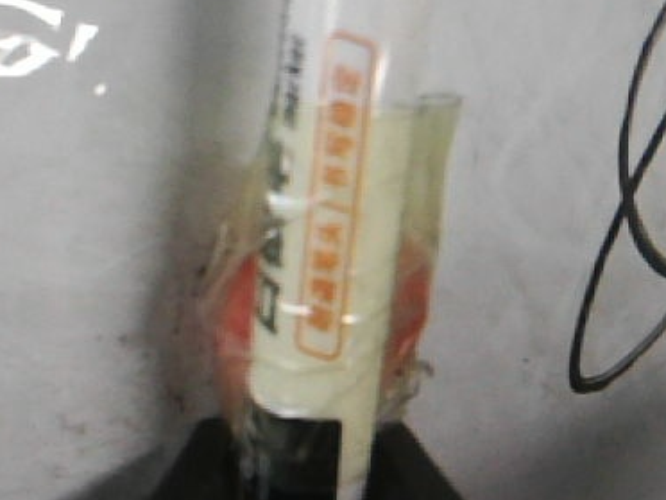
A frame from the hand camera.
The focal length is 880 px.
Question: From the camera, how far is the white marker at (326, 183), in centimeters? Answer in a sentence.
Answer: The white marker at (326, 183) is at a depth of 8.7 cm.

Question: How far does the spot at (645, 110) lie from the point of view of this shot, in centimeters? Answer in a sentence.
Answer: From where the picture was taken, the spot at (645, 110) is about 16.0 cm away.

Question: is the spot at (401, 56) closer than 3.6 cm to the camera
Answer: No.

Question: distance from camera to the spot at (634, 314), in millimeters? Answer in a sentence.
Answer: Looking through the camera, the spot at (634, 314) is about 180 mm away.

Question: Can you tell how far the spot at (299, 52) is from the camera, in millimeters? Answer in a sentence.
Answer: The estimated depth of the spot at (299, 52) from the camera is 85 mm.

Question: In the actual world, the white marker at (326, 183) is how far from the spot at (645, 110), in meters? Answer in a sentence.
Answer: The white marker at (326, 183) and the spot at (645, 110) sit about 0.093 m from each other.

